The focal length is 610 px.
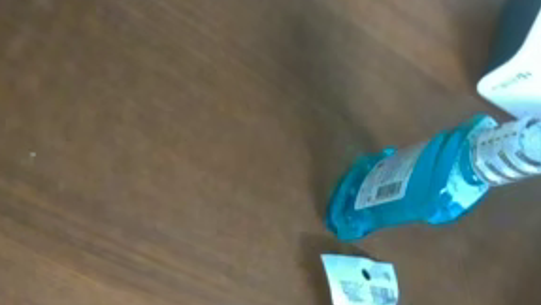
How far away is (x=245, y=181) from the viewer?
0.450 metres

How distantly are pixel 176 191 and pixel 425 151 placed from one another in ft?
0.547

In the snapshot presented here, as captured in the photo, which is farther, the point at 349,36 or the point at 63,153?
the point at 349,36

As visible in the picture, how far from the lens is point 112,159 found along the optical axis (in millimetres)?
408

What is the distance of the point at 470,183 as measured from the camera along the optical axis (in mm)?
360

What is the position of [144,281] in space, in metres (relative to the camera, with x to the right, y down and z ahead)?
(-0.085, 0.086, 0.399)

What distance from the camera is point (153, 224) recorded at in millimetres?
411

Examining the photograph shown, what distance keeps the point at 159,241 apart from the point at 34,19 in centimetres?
17.1

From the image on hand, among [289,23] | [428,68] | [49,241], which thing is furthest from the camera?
[428,68]

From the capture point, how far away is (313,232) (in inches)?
18.34

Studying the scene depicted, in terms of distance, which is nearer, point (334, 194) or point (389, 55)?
point (334, 194)

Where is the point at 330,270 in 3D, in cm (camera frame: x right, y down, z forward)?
(4.3, 8.5, 43.9)

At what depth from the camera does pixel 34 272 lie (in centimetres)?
36.9

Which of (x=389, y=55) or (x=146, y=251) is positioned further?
(x=389, y=55)

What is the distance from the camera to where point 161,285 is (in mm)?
403

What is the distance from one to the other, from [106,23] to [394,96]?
244 mm

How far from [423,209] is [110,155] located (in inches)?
8.09

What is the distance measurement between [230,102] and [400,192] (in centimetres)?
14.3

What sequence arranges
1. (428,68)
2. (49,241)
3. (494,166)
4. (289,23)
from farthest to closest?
(428,68) → (289,23) → (49,241) → (494,166)

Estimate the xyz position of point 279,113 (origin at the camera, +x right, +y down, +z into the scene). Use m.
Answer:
(0.006, -0.029, 0.476)

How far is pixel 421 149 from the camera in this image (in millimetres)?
396

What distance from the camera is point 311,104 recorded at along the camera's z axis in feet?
1.611

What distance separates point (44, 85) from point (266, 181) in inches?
6.72
